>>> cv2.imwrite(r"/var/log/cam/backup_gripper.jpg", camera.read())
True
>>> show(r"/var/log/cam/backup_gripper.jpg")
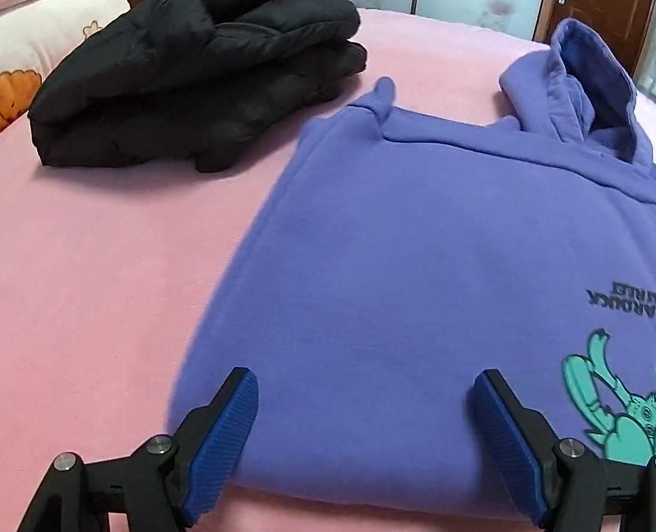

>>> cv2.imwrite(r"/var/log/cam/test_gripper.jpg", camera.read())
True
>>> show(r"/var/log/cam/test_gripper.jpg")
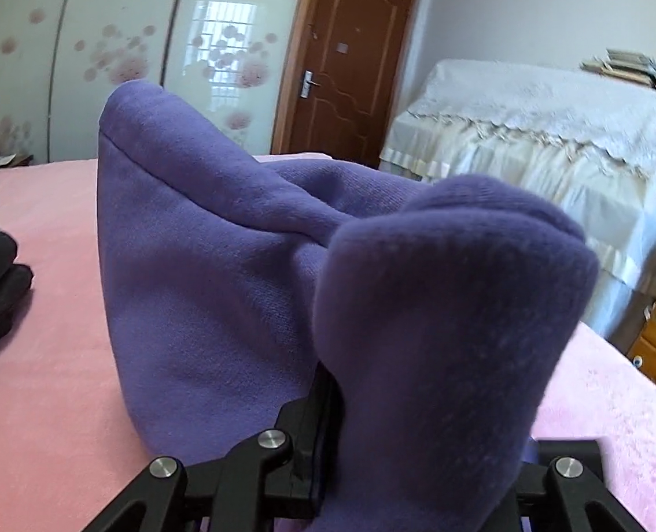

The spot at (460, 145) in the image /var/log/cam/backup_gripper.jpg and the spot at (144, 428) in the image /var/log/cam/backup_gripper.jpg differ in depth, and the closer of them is the spot at (144, 428) in the image /var/log/cam/backup_gripper.jpg.
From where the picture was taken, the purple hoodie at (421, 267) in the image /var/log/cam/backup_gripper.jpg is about 14.0 centimetres away.
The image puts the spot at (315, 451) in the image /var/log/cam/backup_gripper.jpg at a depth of 9.3 centimetres.
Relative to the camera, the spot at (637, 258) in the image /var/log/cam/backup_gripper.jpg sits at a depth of 14.3 centimetres.
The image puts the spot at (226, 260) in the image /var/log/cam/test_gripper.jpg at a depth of 13.5 centimetres.
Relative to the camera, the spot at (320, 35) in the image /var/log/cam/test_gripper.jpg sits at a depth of 228.1 centimetres.
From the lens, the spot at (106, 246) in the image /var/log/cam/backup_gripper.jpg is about 19.2 centimetres away.
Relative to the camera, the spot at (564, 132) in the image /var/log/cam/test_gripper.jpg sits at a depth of 103.2 centimetres.
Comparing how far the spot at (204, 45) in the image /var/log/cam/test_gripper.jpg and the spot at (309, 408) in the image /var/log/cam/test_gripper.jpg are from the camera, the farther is the spot at (204, 45) in the image /var/log/cam/test_gripper.jpg.
